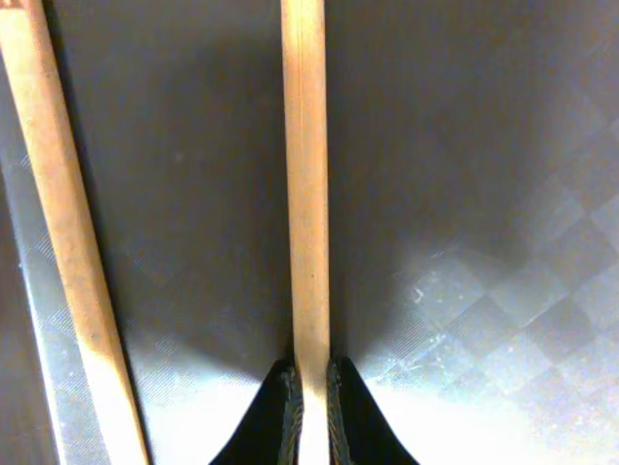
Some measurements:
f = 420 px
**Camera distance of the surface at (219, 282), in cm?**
About 8.7 cm.

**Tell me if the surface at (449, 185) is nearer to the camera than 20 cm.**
Yes.

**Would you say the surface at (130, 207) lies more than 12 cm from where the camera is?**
No.

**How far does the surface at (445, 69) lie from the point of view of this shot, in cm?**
About 7.5 cm.

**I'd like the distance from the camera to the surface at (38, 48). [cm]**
About 7.3 cm.

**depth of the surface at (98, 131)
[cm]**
About 7.8 cm.

